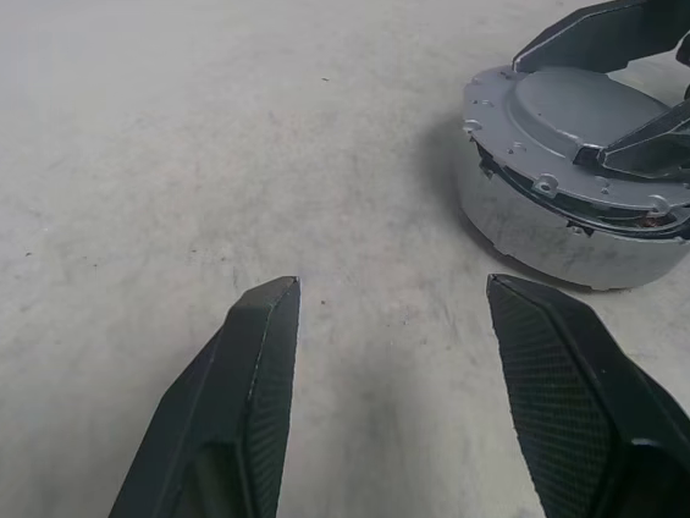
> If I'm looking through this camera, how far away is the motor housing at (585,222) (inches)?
5.7
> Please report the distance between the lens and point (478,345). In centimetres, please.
14.9
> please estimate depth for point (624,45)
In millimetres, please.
184
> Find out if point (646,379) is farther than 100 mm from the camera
no
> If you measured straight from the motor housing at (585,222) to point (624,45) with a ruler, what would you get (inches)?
3.5
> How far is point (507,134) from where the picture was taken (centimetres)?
16.1
